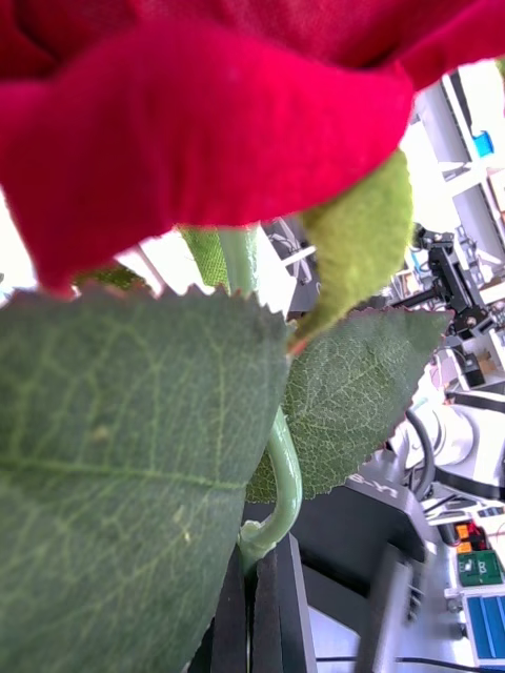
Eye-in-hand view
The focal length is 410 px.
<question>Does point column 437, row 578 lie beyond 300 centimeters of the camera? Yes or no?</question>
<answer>Yes</answer>
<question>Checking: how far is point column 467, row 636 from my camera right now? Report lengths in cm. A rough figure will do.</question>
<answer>Its depth is about 383 centimeters.</answer>
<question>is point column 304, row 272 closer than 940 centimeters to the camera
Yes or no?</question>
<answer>Yes</answer>
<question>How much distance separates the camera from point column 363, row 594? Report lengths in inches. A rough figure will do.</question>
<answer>Around 7 inches.</answer>
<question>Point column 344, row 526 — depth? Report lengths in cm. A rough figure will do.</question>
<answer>It's roughly 18 centimeters from the lens.</answer>
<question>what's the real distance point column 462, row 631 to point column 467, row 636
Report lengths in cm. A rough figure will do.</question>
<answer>About 8 centimeters, straight-line.</answer>
